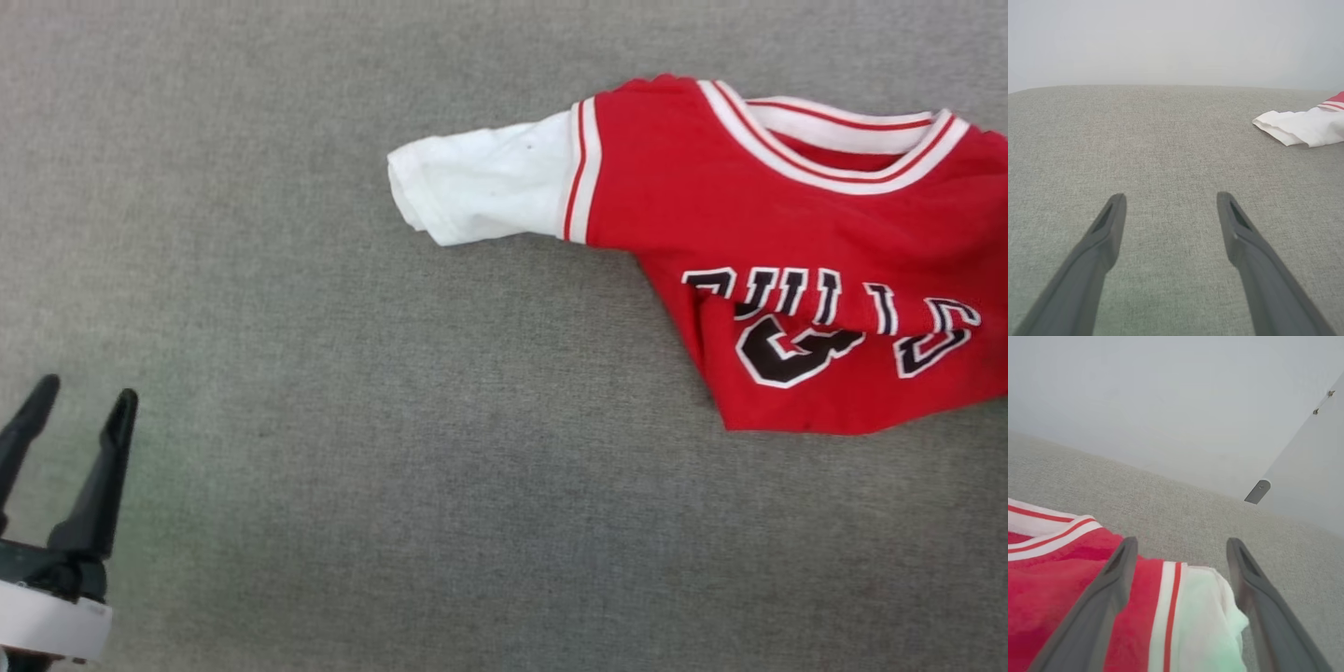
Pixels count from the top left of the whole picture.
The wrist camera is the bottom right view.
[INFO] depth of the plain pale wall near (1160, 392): 14.8 inches
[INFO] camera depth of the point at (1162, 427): 16.4 inches
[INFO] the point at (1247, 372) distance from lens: 13.8 inches
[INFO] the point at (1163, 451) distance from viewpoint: 17.8 inches
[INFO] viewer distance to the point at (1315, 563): 11.9 inches
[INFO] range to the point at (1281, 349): 12.9 inches
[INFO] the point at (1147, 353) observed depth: 13.3 inches
